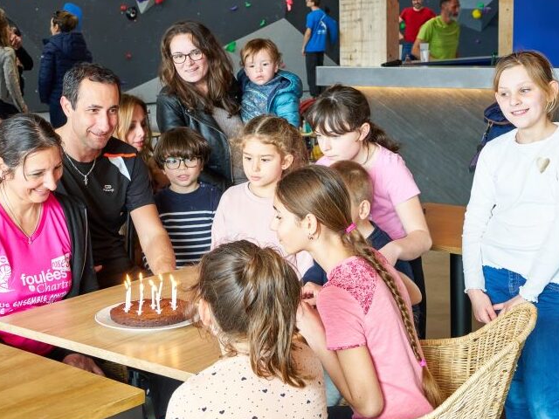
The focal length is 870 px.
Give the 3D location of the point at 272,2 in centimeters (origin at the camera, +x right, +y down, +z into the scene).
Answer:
(-10, -326, 1367)

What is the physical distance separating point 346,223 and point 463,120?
14.0 ft

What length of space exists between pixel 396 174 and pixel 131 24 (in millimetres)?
10688

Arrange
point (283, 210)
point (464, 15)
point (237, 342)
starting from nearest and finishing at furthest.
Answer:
1. point (237, 342)
2. point (283, 210)
3. point (464, 15)

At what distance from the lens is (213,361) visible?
6.76 feet

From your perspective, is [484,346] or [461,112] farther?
[461,112]

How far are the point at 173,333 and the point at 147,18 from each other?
11439 mm

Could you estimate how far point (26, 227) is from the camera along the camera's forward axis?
106 inches

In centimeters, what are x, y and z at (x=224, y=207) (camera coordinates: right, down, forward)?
(-19, -1, 302)

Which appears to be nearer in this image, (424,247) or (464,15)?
(424,247)

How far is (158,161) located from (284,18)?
1068 cm

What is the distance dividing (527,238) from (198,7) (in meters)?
11.3

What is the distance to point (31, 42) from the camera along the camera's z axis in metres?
12.3

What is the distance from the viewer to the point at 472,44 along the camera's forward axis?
1400 cm

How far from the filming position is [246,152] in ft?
9.95

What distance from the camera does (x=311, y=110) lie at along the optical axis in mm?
3118

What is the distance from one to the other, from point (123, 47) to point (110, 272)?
10282mm

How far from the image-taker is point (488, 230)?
2.89 meters

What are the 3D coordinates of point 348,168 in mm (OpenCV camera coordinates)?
(220, -131, 2803)

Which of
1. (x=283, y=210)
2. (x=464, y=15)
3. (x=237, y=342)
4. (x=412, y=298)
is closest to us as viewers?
(x=237, y=342)

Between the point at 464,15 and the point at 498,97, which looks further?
the point at 464,15

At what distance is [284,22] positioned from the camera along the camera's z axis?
13.8 meters

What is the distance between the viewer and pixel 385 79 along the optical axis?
247 inches
